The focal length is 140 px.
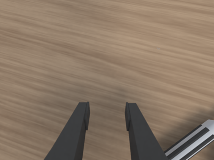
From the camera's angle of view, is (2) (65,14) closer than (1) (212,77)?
No

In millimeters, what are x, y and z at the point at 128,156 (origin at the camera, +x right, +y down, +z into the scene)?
(16, 59, 108)

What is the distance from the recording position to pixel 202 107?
111 millimetres

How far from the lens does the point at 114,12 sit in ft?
0.44

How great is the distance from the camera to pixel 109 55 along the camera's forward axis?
0.13m

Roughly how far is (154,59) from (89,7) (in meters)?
0.08

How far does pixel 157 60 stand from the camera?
0.12m

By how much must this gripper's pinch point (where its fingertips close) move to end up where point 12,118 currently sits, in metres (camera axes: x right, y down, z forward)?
(-0.083, 0.014, 0.020)

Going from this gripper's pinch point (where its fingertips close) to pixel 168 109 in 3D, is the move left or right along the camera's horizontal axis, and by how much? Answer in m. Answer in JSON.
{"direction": "right", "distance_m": 0.049}

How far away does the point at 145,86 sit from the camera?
0.388 feet

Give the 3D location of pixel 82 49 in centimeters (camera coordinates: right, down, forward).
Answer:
(-2.3, -2.8, 13.0)

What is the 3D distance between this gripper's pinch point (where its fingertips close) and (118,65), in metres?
0.04

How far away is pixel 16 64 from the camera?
133mm

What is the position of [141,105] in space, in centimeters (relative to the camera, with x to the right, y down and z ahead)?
(2.8, 2.1, 11.5)

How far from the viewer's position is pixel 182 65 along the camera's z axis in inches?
4.69

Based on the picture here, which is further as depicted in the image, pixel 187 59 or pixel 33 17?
pixel 33 17

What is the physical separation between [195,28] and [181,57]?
0.102 ft

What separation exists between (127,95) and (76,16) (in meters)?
0.09

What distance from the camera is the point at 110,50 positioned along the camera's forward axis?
0.13 metres

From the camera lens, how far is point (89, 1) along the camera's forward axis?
14.0cm

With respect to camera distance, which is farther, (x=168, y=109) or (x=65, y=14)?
(x=65, y=14)

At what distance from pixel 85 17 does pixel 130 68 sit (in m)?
0.07

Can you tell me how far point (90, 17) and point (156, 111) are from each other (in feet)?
0.35

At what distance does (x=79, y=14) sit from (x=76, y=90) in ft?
0.25
